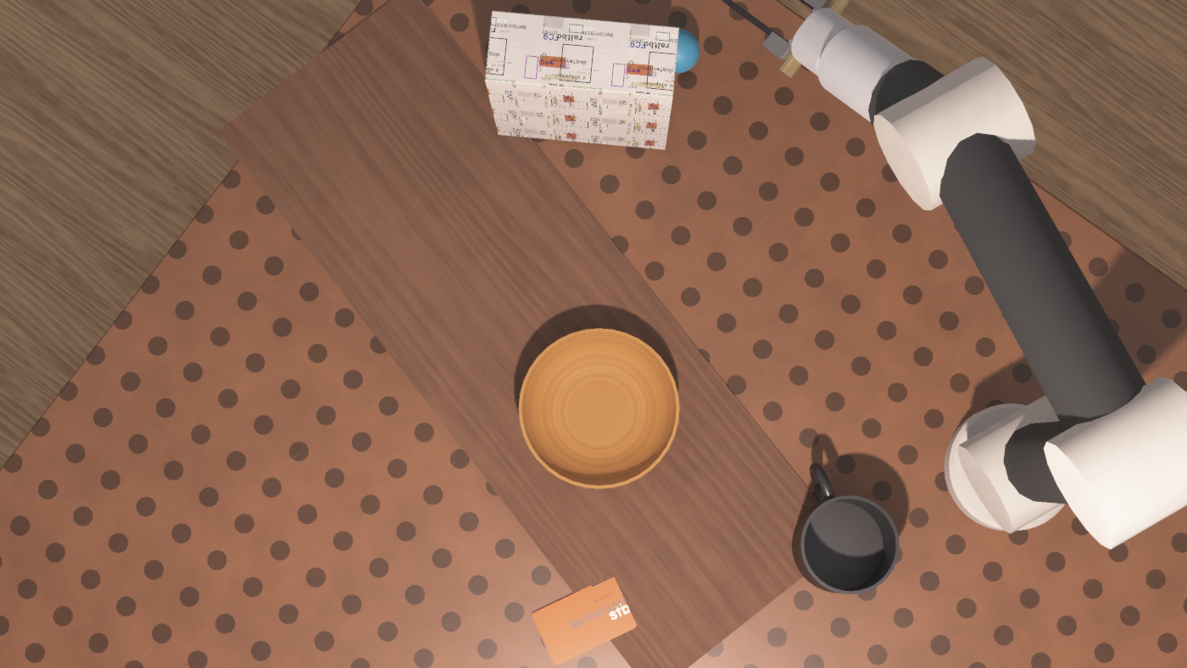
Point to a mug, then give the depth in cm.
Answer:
[844,541], 186.2 cm

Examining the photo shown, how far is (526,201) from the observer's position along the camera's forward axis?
75.04 inches

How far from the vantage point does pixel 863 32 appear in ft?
5.555

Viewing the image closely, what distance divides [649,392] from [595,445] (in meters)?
0.073

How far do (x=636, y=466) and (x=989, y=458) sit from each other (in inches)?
13.08

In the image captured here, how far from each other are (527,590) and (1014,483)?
1.545ft

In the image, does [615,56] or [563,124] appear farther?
[563,124]

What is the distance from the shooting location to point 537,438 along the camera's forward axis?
1.854 meters

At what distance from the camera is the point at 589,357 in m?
1.876

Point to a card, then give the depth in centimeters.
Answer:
(584, 620), 185.8 centimeters

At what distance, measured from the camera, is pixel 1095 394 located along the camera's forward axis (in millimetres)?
1449

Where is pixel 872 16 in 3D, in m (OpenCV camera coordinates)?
(0.397, -0.451, 2.787)

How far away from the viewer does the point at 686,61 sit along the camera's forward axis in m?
1.888

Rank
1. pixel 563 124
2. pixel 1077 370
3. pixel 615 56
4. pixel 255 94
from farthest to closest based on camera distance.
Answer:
pixel 255 94 > pixel 563 124 > pixel 615 56 > pixel 1077 370

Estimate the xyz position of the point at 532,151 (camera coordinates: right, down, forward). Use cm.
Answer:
(-6.0, -17.8, 191.2)

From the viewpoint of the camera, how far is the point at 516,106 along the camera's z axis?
1.785 metres

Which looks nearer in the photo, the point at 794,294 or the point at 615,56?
the point at 615,56

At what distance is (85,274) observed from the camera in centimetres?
275.0

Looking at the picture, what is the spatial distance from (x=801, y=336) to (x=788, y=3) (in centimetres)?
101.6
